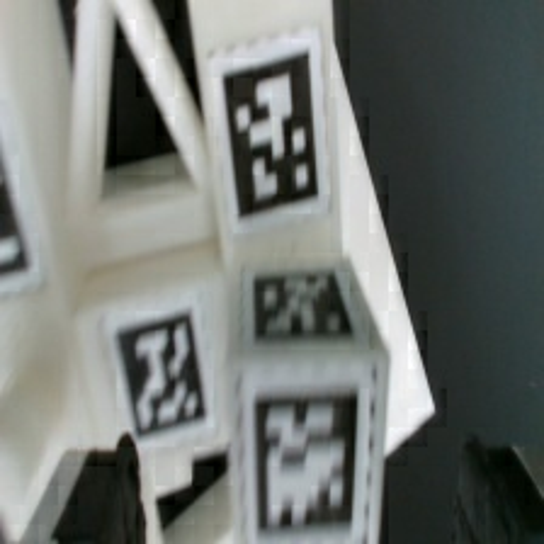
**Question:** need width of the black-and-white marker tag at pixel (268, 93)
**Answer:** Probably around 2.4 cm.

